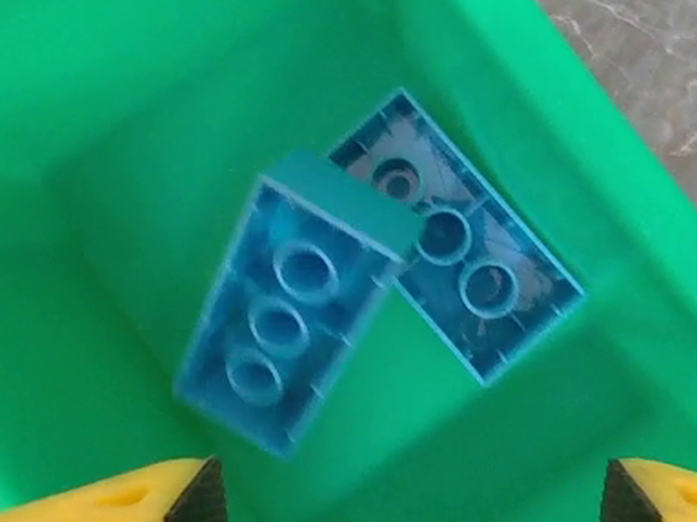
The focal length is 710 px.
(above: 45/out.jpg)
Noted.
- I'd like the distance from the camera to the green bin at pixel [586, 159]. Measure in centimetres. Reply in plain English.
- The camera is 10.6 cm from the green bin at pixel [586, 159].
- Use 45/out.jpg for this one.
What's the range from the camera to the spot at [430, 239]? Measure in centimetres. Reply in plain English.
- 16.2 cm, roughly.
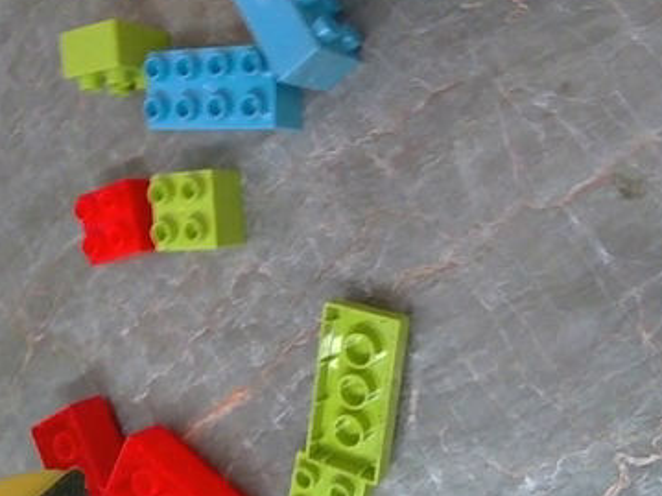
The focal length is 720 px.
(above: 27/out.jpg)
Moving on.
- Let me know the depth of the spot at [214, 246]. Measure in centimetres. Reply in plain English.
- It's 29.0 cm away.
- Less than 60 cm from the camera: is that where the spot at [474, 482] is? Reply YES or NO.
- YES
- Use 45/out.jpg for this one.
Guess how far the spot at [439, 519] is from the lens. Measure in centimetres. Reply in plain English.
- The spot at [439, 519] sits about 18.5 cm away.
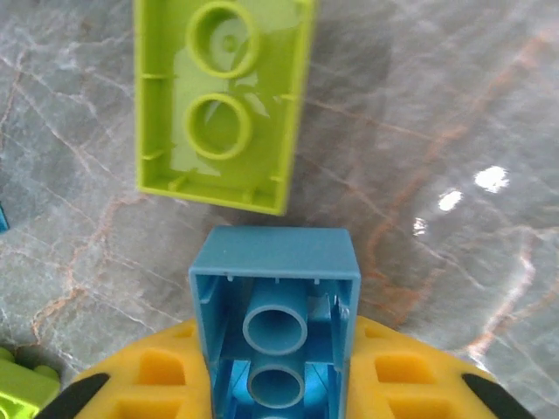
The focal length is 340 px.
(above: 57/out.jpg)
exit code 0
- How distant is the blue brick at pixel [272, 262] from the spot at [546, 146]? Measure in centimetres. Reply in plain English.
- Looks like 6.6 cm.
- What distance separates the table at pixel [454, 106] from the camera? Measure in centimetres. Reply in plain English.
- That's 7.4 cm.
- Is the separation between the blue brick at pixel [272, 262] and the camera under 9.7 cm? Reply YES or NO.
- YES
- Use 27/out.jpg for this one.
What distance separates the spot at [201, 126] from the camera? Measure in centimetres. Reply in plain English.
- That's 28.8 cm.
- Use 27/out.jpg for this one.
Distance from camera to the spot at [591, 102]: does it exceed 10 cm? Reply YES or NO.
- YES
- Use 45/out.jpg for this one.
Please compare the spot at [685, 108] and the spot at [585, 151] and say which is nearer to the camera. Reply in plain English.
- It's the spot at [585, 151].
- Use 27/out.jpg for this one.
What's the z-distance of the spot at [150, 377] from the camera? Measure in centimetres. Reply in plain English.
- Its depth is about 34.0 cm.
